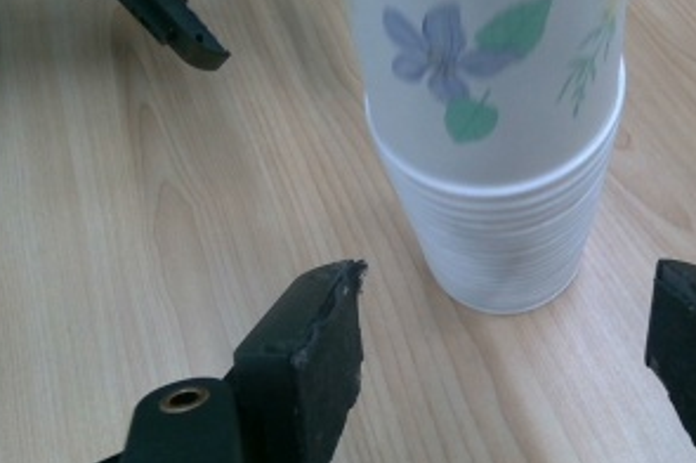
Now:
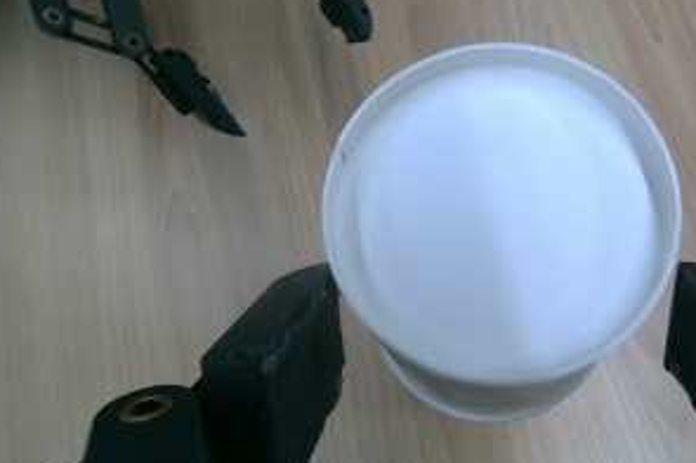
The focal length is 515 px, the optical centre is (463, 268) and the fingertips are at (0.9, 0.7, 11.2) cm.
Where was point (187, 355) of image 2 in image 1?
[190, 337]
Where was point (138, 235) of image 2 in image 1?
[128, 225]
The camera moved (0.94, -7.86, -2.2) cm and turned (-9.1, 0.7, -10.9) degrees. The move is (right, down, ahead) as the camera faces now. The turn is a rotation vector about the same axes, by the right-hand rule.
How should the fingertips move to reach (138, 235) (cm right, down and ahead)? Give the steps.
Match in image 1: (128, 225)
Lens distortion: small
Without the rotation = (128, 225) rotated by (9.1, -0.7, 10.9) degrees = (129, 74)
Parallax in y = 74 - 235 = -161 px
Pixels from centre = 74 - 268 = -194 px
Depth = (focal length × move down - pixels from centre × move ahead) / parallax = (515 × (-7.86) - (-194) × (-2.2)) / (-161) = (-4047.9 - 426.8) / (-161) = -4474.7 / (-161) = 27.8 cm
Right of the camera ≈ -17.8 cm
Down from the camera ≈ -1.8 cm
From the fingertips = (right, down, depth) - fingertips = (-17.8, -1.8, 27.8) - (0.9, 0.7, 11.2) = (-18.7, -2.5, 16.6) cm
Between the fingers? no
